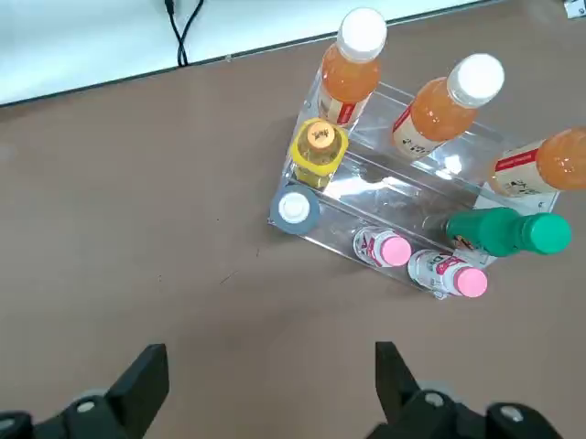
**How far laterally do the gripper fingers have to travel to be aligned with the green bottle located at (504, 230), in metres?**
0.262 metres right to line up with the green bottle located at (504, 230).

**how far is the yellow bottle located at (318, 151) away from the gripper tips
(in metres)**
That's about 0.258 metres.

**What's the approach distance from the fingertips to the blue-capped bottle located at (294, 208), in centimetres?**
That'd be 30.5 centimetres.

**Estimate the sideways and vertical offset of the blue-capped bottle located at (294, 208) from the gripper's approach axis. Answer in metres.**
The in-plane displacement from the gripper axis to the blue-capped bottle located at (294, 208) amounts to 0.008 metres right and 0.035 metres up.

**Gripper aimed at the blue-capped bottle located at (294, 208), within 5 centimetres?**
Yes

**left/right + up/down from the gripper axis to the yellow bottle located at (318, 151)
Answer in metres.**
In the gripper frame, pointing the fingers straight at the yellow bottle located at (318, 151) calls for a shift of 0.033 metres right and 0.102 metres up.

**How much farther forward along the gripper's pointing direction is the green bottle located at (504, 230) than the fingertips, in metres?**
It's 0.276 metres.

